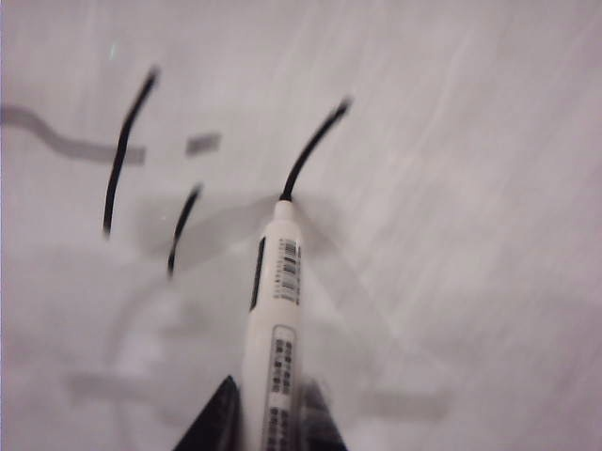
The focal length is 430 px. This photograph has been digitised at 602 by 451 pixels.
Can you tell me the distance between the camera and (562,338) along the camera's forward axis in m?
0.175

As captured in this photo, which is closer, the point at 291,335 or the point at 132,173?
the point at 291,335

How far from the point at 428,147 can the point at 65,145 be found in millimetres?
129

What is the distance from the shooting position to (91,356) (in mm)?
203

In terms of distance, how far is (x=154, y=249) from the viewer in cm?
17.2

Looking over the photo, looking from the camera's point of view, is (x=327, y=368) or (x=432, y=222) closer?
(x=432, y=222)

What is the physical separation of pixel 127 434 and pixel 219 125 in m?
0.178

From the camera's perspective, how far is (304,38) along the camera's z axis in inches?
5.24

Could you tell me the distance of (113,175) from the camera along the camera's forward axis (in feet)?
0.522

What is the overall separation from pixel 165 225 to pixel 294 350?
8.7 cm

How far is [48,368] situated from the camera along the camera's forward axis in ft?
0.686

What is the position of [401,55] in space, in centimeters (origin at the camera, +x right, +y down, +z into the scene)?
(2.9, -5.2, 13.3)

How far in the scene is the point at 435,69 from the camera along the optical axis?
134mm

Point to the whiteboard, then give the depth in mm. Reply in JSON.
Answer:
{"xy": [470, 236], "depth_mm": 158}

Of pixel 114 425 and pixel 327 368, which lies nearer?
pixel 327 368

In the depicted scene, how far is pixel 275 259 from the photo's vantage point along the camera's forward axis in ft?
0.425

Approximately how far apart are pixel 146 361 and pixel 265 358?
0.125m

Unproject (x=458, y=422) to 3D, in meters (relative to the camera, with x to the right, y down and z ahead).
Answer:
(0.072, 0.093, 0.202)
